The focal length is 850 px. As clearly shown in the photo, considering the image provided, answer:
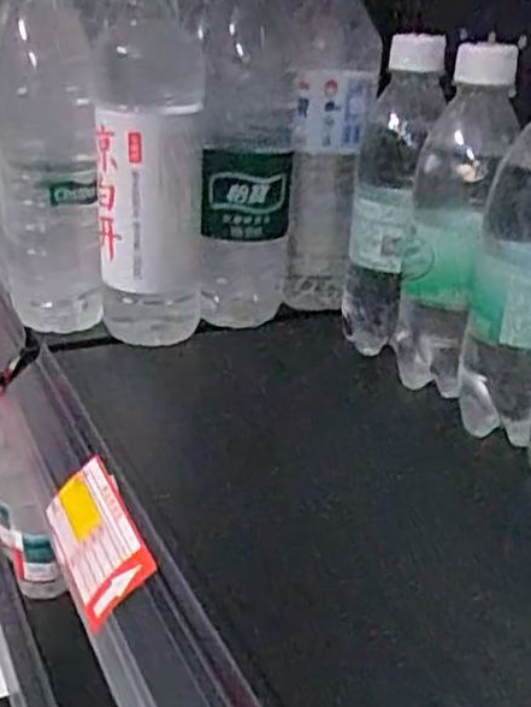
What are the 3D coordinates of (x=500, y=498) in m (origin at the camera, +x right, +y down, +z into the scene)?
(0.123, 0.076, 0.437)

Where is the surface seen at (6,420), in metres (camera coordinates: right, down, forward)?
(-0.312, 0.081, 1.020)

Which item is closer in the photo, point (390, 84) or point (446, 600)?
point (446, 600)

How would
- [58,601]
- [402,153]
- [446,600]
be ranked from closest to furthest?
[446,600], [402,153], [58,601]

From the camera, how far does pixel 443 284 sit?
0.465m

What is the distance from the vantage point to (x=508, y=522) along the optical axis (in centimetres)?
42.5

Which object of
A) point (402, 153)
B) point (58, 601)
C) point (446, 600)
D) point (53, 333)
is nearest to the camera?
point (446, 600)

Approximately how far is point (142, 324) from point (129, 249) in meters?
0.065

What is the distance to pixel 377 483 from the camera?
51.2cm

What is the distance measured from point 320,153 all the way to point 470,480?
233 millimetres

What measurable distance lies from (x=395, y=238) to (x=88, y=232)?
0.186 m

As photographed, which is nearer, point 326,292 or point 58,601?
point 326,292

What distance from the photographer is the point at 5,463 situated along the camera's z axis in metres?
1.021

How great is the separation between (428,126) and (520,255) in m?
0.101

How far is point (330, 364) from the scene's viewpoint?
56.9 cm

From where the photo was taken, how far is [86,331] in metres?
0.560

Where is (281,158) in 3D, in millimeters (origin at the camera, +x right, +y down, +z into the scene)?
(10, -121, 538)

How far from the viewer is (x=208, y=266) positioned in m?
0.557

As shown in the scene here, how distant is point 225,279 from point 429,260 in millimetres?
152

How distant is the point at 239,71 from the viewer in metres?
0.507

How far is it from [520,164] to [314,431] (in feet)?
0.738

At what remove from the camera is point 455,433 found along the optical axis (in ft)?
1.569

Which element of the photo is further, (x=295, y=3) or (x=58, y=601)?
(x=58, y=601)
